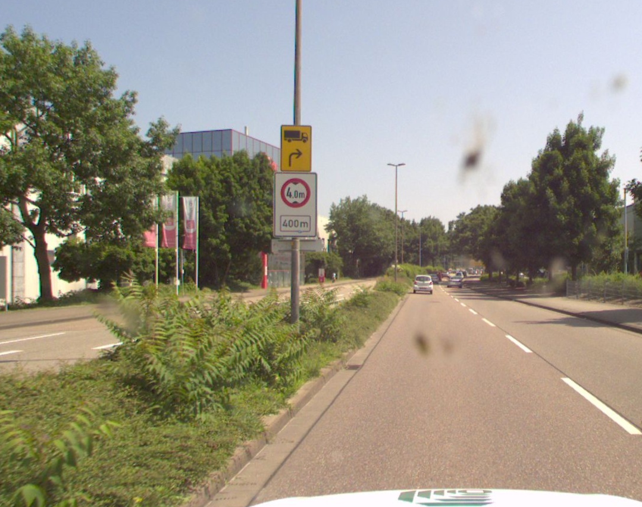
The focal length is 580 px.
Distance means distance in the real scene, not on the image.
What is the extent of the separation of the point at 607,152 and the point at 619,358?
29.7 meters

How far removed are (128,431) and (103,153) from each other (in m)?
29.5

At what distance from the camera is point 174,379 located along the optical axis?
14.3 feet

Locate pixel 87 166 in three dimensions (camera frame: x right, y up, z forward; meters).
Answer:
(-10.70, 4.05, 30.59)

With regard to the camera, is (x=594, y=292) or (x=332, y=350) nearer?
(x=332, y=350)

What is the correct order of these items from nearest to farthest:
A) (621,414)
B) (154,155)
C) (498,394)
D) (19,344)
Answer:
1. (621,414)
2. (498,394)
3. (19,344)
4. (154,155)

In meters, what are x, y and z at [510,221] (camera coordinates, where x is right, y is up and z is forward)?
(15.54, 2.58, 45.10)

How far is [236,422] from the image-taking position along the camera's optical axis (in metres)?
4.95

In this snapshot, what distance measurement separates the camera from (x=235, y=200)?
49.8m

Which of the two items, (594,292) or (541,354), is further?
(594,292)

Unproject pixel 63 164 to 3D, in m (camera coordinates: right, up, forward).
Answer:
(-14.08, 4.95, 36.70)

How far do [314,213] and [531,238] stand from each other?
29442 mm

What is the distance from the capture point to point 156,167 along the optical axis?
32849 millimetres

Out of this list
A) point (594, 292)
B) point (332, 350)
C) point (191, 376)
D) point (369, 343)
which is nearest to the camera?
point (191, 376)

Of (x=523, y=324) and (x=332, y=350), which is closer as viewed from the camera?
(x=332, y=350)

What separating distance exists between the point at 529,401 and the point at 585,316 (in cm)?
1409

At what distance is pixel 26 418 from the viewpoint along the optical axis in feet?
12.1

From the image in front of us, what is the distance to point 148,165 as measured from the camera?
115 ft

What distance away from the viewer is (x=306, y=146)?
11.6 metres

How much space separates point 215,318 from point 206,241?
4180 centimetres

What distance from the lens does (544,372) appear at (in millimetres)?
8370

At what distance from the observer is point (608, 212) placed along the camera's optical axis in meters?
34.5

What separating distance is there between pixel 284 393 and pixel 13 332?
15.7m
